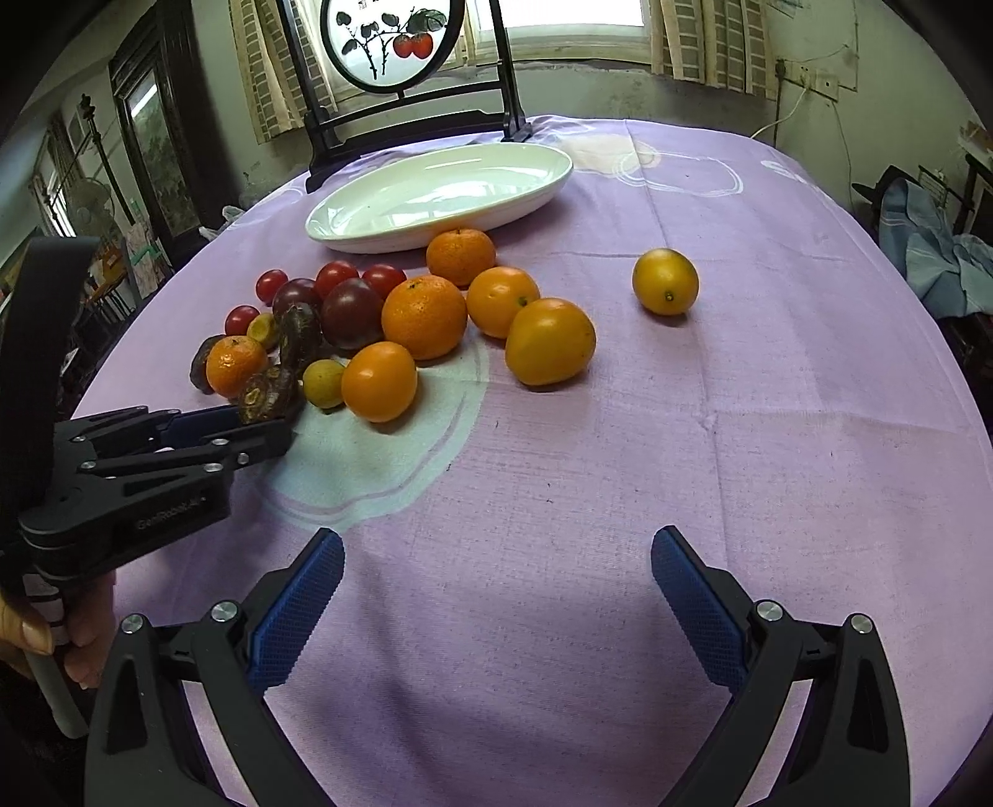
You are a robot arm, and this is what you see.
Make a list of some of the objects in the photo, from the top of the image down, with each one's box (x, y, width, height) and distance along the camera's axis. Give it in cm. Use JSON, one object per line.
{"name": "white oval plate", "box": [306, 142, 267, 112], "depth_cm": 34.0}
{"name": "orange fruit", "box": [426, 228, 70, 60], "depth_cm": 21.6}
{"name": "orange fruit", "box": [632, 249, 67, 66], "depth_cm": 17.3}
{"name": "red cherry tomato", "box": [315, 260, 44, 40], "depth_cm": 20.8}
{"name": "red cherry tomato", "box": [362, 264, 45, 36], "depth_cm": 21.4}
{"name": "orange fruit", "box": [466, 266, 75, 73], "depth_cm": 17.4}
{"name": "red cherry tomato", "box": [256, 269, 33, 36], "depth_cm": 26.1}
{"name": "orange fruit", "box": [382, 274, 85, 87], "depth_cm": 17.5}
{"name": "orange fruit", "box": [505, 298, 91, 88], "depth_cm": 15.3}
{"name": "dark brown dried fruit", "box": [280, 303, 42, 73], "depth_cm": 18.7}
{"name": "red cherry tomato", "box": [225, 305, 35, 31], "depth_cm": 22.8}
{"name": "dark brown dried fruit", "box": [189, 335, 35, 59], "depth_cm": 20.4}
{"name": "orange fruit", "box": [205, 336, 63, 63], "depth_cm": 18.9}
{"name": "orange fruit", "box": [341, 341, 77, 82], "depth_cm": 15.7}

